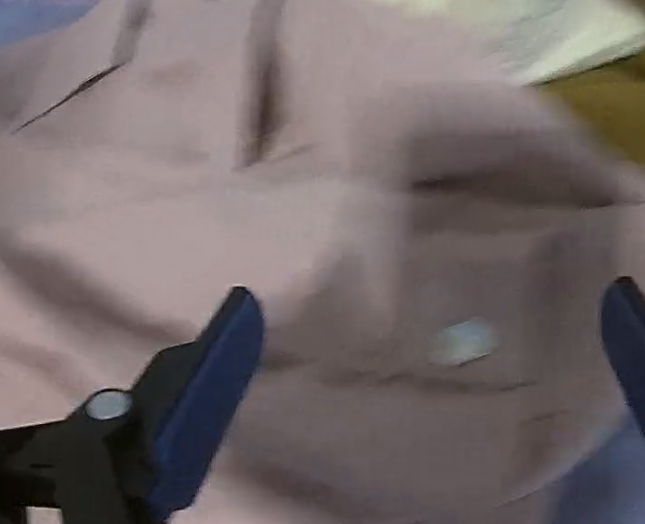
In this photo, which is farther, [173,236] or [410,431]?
[173,236]

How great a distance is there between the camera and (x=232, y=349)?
0.10 m

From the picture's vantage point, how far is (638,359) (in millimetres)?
84

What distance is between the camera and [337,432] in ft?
0.57

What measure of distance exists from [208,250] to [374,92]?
0.09 meters

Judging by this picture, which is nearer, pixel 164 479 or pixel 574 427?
pixel 164 479

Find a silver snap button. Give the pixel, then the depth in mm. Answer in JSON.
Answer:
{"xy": [465, 343], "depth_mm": 180}

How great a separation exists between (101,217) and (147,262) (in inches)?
1.66

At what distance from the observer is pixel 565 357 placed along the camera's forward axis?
6.32 inches

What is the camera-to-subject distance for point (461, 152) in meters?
0.19

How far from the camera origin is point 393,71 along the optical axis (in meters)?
0.20

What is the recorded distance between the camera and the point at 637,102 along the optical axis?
17.4 cm

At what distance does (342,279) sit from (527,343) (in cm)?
6.9

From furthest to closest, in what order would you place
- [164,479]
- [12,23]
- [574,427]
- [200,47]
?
[12,23] → [200,47] → [574,427] → [164,479]

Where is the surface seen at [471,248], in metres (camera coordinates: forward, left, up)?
(0.195, -0.052, 0.004)

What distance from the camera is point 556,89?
0.618ft

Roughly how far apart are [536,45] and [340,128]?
0.283 ft

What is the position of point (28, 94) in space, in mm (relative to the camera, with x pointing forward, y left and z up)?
(328, 202, 98)
